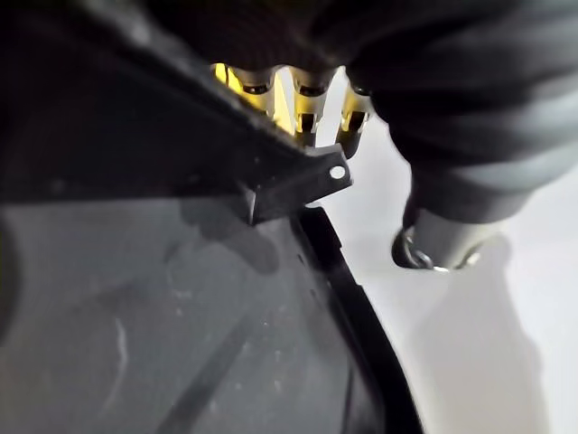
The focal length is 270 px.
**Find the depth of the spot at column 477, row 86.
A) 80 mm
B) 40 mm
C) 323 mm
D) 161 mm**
A

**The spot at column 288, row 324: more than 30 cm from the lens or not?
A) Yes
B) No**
B

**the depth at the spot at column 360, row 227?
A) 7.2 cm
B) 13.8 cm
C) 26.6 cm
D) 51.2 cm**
D

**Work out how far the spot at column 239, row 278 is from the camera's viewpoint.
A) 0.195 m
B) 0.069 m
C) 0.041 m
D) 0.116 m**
D

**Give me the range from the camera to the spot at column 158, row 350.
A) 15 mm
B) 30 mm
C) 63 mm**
C

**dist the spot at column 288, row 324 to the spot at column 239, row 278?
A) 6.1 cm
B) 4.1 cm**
B

